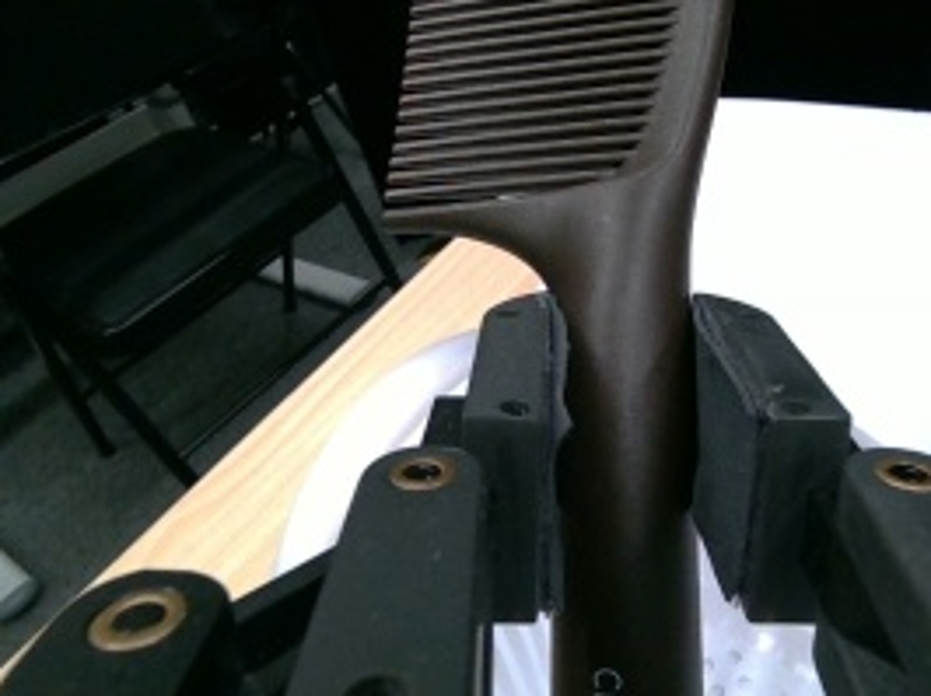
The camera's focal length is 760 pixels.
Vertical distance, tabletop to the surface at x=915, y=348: 0.0 cm
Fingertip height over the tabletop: 14.7 cm
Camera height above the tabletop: 22.4 cm
